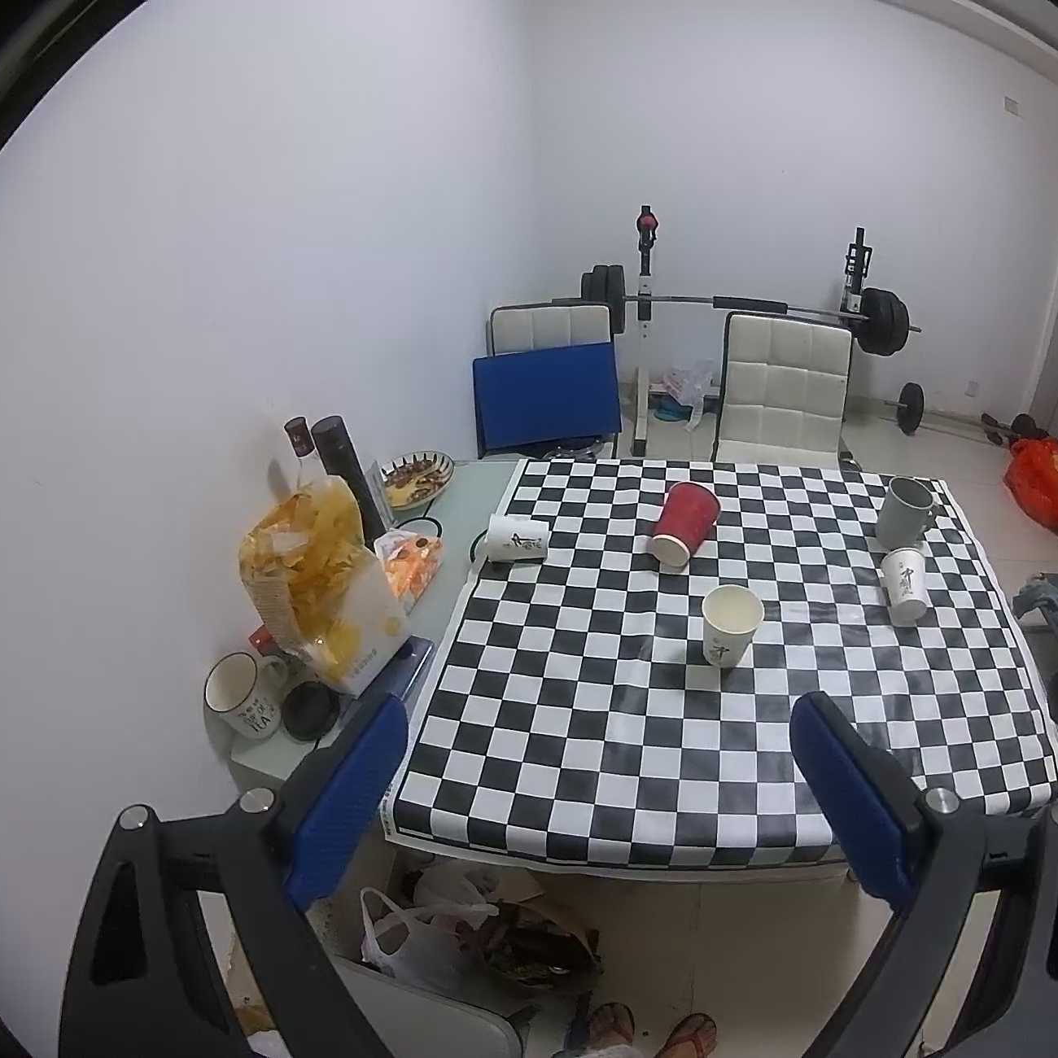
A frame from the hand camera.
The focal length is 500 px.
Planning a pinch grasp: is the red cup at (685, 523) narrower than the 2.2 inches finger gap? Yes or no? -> no
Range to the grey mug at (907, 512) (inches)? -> 27.0 inches
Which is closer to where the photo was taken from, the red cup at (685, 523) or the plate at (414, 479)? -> the red cup
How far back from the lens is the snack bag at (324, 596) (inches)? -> 19.9 inches
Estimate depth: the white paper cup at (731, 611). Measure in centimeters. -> 56.8 centimeters
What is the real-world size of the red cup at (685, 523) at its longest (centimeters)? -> 13.3 centimeters
